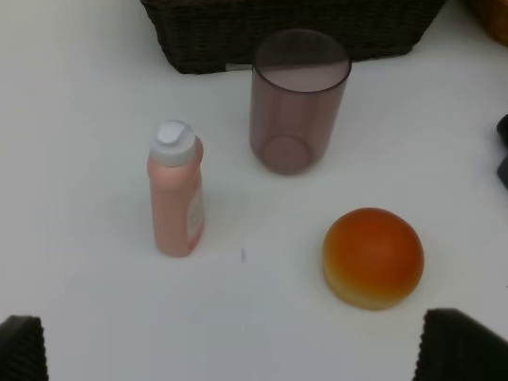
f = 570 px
Input: how wide the pink bottle is, in cm? Number only.
Output: 3.5
Input: Distance of the pink bottle from the lens, in cm? Number only.
Output: 35.2
